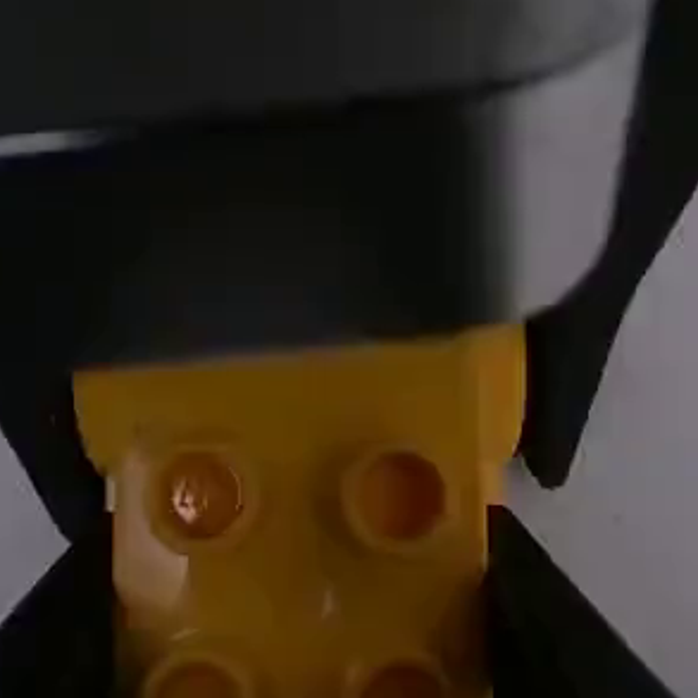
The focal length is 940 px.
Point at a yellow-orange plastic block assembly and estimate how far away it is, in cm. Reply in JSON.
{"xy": [298, 496], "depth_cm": 7.8}
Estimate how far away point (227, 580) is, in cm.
7.7
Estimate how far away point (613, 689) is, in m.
0.059
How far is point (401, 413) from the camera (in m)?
0.080
